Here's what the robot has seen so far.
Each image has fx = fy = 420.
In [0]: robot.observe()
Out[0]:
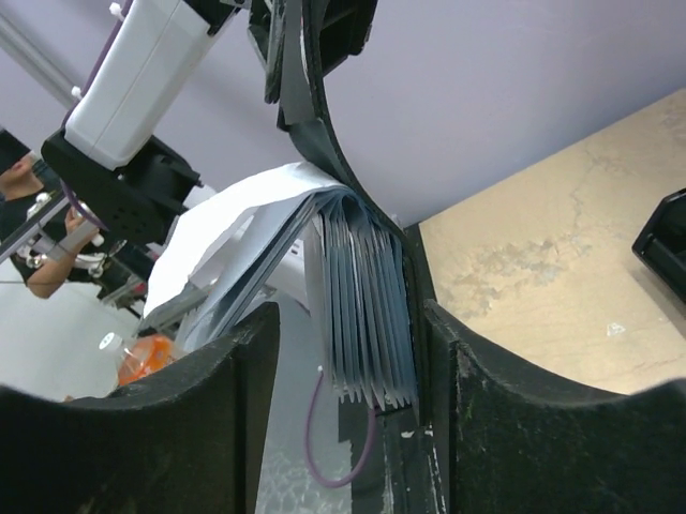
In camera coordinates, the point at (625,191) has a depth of 54.8 cm.
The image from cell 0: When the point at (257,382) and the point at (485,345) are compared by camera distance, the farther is the point at (257,382).
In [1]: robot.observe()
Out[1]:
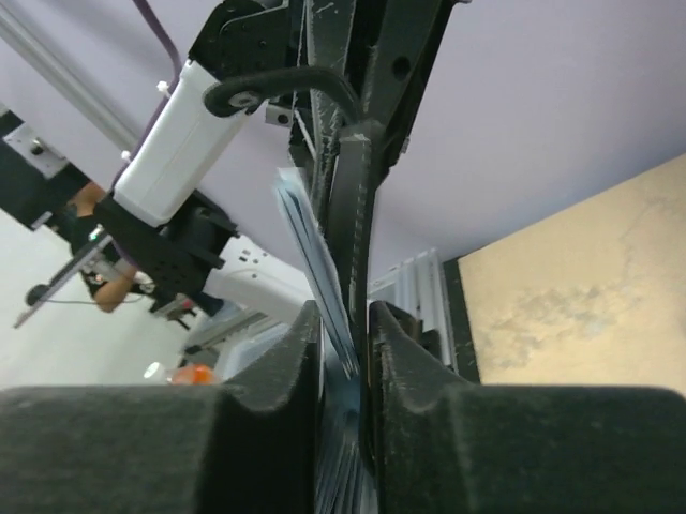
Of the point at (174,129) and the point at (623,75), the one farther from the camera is the point at (623,75).
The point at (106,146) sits 89.7 cm from the camera.
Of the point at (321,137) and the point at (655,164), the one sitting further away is the point at (655,164).
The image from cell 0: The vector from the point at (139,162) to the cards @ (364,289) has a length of 37.3 cm.
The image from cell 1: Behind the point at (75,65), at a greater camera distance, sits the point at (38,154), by 38.1 cm.
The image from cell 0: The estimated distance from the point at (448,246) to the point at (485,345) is 59.1 cm.
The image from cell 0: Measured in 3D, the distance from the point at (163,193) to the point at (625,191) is 56.4 cm.
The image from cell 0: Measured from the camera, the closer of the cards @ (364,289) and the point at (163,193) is the cards @ (364,289).
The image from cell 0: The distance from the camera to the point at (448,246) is 67.6 cm.
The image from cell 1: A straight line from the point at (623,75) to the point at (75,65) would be 79.6 cm long.
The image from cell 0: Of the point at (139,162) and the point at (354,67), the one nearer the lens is the point at (139,162).
